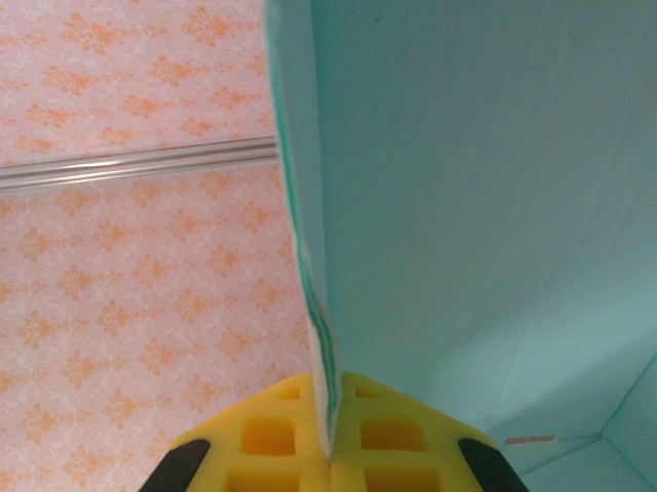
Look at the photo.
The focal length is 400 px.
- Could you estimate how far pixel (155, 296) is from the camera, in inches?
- Around 26 inches
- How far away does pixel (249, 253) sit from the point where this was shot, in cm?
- Around 70 centimetres
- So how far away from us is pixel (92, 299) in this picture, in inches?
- Around 26 inches
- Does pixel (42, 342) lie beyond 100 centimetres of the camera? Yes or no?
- No
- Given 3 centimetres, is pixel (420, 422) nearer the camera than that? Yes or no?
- No
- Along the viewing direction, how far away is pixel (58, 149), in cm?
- Around 64 centimetres
